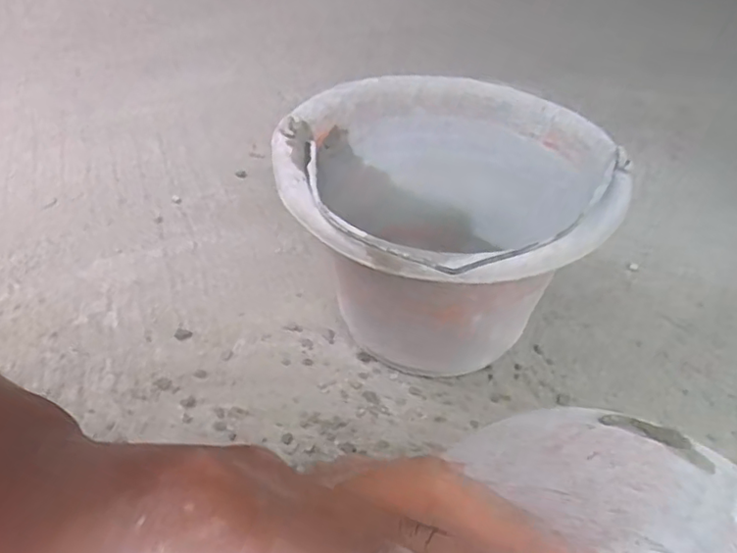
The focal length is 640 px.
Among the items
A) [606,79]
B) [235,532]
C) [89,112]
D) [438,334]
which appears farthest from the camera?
[606,79]

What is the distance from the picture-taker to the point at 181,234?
62.8cm

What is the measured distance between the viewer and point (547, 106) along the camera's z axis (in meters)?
0.510

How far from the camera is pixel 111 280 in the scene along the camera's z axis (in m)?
0.570

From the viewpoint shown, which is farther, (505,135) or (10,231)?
(10,231)

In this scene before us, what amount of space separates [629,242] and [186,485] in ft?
2.011

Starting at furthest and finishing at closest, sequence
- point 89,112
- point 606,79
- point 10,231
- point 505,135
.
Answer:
1. point 606,79
2. point 89,112
3. point 10,231
4. point 505,135

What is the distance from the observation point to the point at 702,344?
0.541 m

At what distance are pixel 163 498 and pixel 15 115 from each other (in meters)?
0.779

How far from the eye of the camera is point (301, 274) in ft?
1.923

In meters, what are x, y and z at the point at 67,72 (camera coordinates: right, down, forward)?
(-0.393, -0.267, 0.855)

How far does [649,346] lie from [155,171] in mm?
523

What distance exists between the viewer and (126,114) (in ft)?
2.553

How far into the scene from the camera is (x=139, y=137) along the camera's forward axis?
738mm

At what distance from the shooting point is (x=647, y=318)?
563mm

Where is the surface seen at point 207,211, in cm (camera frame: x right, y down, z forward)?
(-16.2, -6.6, 65.3)

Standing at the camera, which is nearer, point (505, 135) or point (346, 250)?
point (346, 250)

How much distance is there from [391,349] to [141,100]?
1.728 feet

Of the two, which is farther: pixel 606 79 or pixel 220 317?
pixel 606 79

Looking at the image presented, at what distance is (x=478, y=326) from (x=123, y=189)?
425 mm

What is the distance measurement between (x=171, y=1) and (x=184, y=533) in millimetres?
1087

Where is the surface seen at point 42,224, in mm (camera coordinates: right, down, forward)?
(-311, -50, 625)

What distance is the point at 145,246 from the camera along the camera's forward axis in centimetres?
61.0
